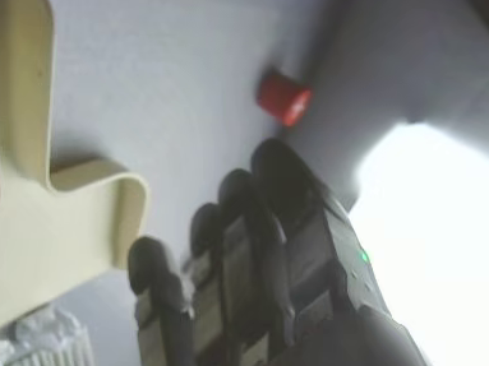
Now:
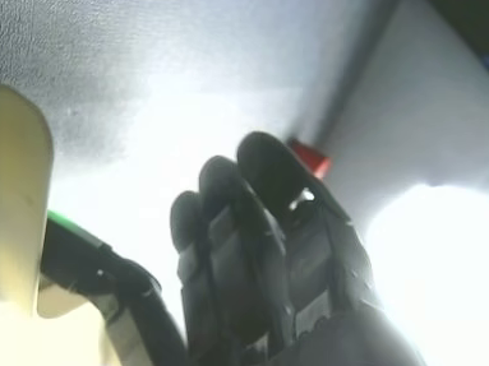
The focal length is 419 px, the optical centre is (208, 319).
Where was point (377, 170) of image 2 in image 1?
[360, 106]
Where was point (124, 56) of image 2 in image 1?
out of view
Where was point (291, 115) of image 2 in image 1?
[272, 40]
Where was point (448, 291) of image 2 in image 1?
[425, 232]
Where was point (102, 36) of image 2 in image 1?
out of view
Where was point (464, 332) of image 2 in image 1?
[439, 273]
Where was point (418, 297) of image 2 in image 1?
[396, 239]
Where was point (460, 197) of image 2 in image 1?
[438, 133]
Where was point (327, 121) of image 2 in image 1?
[311, 54]
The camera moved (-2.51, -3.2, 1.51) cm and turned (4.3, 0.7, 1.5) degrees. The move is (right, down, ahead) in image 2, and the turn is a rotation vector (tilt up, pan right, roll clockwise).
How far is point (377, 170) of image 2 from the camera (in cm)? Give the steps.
Match in image 1: (360, 106)
Lens distortion: small
Without the rotation = (360, 106) rotated by (-4.3, -0.7, -1.5) degrees = (344, 141)
Shift in x = 344 - 377 = -33 px
Pixels from centre = 344 - 208 = 136 px
Depth = (focal length · move right - pixels from centre · move ahead) / shift = (419 · (-2.51) - 136 · 1.51) / (-33) = (-1051.69 - 205.36) / (-33) = -1257.05 / (-33) = 38.1 cm
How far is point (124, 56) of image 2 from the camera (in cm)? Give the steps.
Match in image 1: out of view, so can't triangulate
Depth ≈ 14.9 cm
